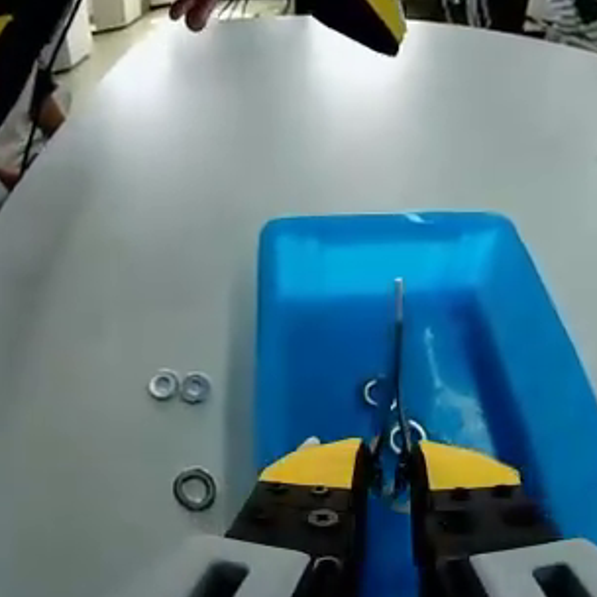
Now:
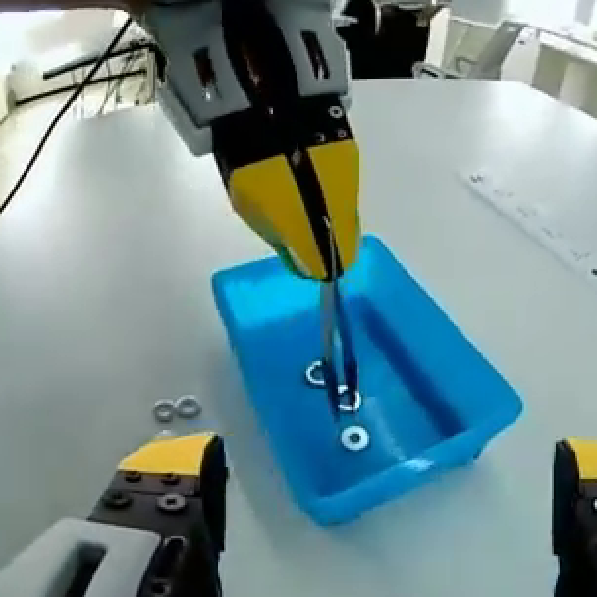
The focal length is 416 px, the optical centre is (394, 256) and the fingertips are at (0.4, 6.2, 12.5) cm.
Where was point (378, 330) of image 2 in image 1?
[477, 347]
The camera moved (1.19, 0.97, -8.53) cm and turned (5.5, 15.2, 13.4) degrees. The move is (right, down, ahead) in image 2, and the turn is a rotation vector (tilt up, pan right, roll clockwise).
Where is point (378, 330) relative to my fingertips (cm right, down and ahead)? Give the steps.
Same point in image 1: (477, 347)
Lens distortion: small
Corrected for the turn = (477, 347) rotated by (-5.5, -15.2, -13.4) degrees = (391, 378)
Disparity in y = 378 − 330 = 48 px
Pixels from centre = 378 − 256 = 122 px
Depth = (focal length × move down − pixels from centre × move ahead) ÷ disparity = (416 × 0.97 − 122 × (-8.53)) ÷ 48 = (403.52 − (-1040.66)) ÷ 48 = 1444.18 ÷ 48 = 30.1 cm
Right of the camera ≈ -1.2 cm
Down from the camera ≈ 5.5 cm
From the fingertips = (right, down, depth) − fingertips = (-1.2, 5.5, 30.1) − (0.4, 6.2, 12.5) = (-1.6, -0.7, 17.6) cm
Would the fingertips close on that exact spot? no
